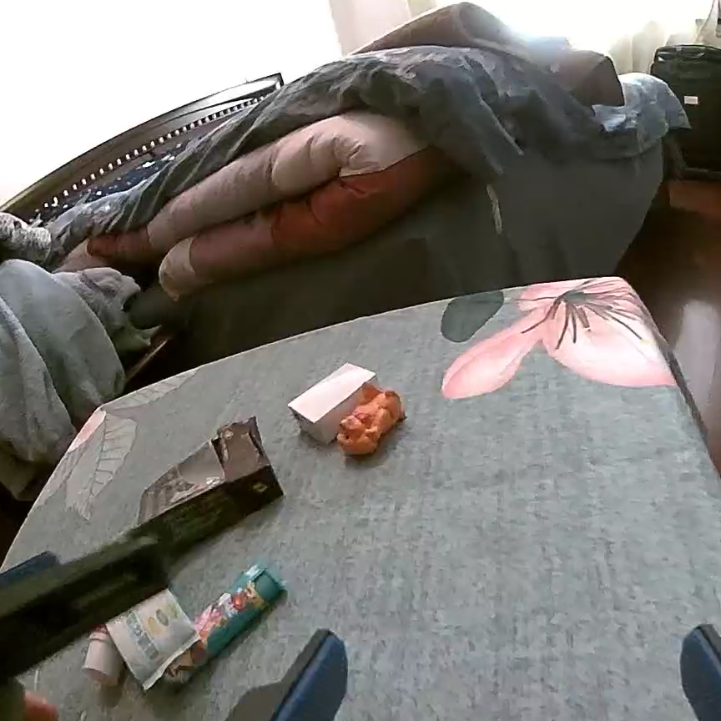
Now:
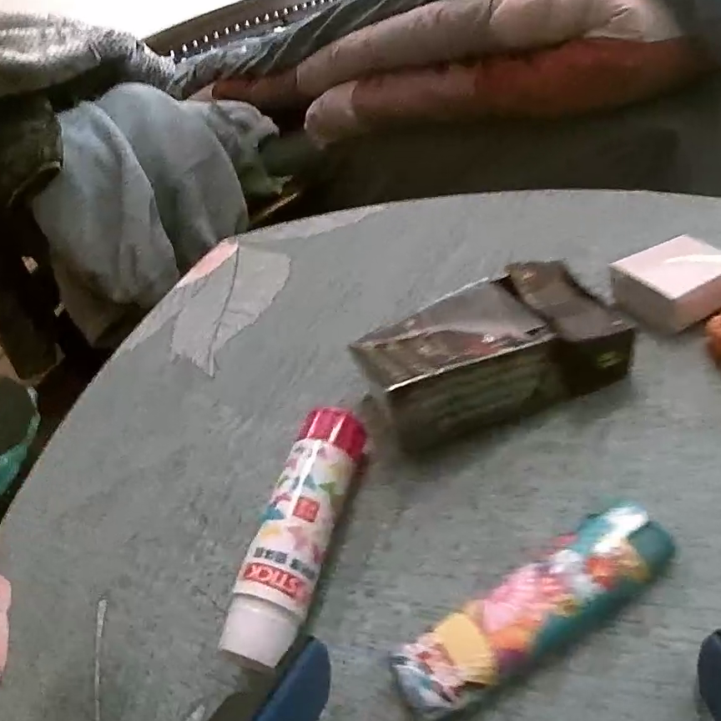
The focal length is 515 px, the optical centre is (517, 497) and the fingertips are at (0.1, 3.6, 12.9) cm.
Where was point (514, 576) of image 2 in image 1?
[203, 612]
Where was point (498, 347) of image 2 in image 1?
[197, 491]
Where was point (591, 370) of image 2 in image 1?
[252, 494]
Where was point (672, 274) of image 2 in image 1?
[320, 403]
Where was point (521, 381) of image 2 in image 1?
[211, 511]
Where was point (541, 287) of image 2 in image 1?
[233, 442]
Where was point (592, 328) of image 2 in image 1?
[246, 469]
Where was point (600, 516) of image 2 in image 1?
[245, 572]
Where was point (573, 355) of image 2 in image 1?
[236, 489]
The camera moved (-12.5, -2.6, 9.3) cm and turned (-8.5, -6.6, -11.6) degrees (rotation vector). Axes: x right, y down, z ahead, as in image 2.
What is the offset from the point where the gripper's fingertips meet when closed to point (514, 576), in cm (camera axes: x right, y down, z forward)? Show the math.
Same point in image 1: (203, 612)
Lens distortion: too large to triangulate
Depth ~ 13.0 cm
Right of the camera = (x - centre x) * depth / focal length = (514 - 517) * 13.0 / 515 = -0.1 cm
Down from the camera = (y - centre y) * depth / focal length = (576 - 497) * 13.0 / 515 = 2.0 cm
From the fingertips = (right, down, depth) - fingertips = (-0.1, 2.0, 13.0) - (0.1, 3.6, 12.9) = (-0.2, -1.6, 0.1) cm
Between the fingers? maybe
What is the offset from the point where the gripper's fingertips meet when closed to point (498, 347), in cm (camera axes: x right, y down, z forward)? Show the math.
Same point in image 1: (197, 491)
Lens distortion: too large to triangulate
Depth ~ 15.8 cm
Right of the camera = (x - centre x) * depth / focal length = (498 - 517) * 15.8 / 515 = -0.6 cm
Down from the camera = (y - centre y) * depth / focal length = (347 - 497) * 15.8 / 515 = -4.6 cm
From the fingertips = (right, down, depth) - fingertips = (-0.6, -4.6, 15.8) - (0.1, 3.6, 12.9) = (-0.7, -8.2, 2.9) cm
Between the fingers? no
